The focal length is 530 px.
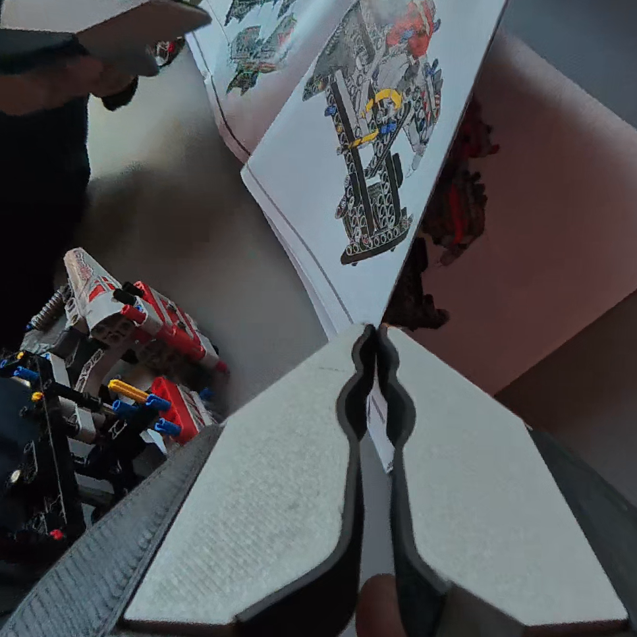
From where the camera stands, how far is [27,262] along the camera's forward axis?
467mm

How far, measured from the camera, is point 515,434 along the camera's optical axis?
0.293 feet

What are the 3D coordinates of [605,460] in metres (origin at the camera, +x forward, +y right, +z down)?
(0.132, 0.078, 0.039)

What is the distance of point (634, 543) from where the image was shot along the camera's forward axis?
0.218ft

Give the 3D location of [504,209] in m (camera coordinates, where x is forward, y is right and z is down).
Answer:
(0.184, 0.067, -0.037)

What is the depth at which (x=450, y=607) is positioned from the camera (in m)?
0.063

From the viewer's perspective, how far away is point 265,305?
26.0 cm

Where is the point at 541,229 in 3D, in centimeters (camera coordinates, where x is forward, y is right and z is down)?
(17.1, 7.5, -2.8)

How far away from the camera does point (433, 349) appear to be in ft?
0.603

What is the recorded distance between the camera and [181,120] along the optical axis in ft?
1.307

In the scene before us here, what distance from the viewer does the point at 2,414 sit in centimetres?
37.2

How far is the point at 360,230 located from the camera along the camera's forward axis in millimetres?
204
